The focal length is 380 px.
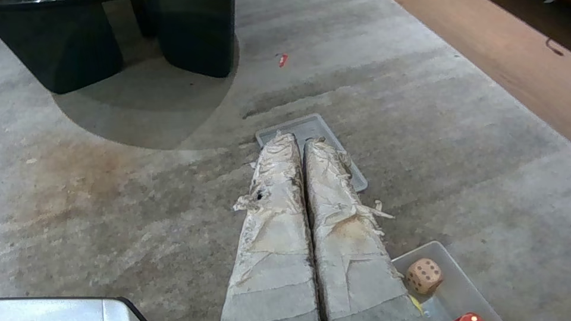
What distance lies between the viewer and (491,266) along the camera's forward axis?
2.506ft

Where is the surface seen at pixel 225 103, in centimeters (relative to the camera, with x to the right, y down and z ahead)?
(-17.5, -16.5, 109.8)

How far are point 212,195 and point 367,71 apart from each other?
0.622 m

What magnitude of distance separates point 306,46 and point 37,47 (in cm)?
78.9

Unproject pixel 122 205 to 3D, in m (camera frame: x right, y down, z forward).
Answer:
(-0.384, 0.107, 0.871)

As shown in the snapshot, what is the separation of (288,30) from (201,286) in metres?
0.942

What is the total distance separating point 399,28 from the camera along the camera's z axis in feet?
4.391

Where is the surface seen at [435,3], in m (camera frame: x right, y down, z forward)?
(0.550, -0.582, 1.454)

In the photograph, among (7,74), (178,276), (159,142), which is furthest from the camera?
(7,74)

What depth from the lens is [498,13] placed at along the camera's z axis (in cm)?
138.2

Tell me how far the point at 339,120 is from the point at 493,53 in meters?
0.592

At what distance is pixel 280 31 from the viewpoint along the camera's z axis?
4.391 feet

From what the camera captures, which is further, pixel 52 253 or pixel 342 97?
pixel 342 97

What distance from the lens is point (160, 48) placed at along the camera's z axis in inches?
46.59

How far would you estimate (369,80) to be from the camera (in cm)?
114.8

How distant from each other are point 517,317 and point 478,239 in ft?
0.521

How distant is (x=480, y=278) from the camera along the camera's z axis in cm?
74.8

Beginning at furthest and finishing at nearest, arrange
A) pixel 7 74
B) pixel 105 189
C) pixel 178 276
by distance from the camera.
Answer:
pixel 7 74 > pixel 105 189 > pixel 178 276

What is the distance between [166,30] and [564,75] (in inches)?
45.99

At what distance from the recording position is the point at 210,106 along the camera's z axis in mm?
1092

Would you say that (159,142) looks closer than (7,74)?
Yes

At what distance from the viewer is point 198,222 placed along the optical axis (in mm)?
839
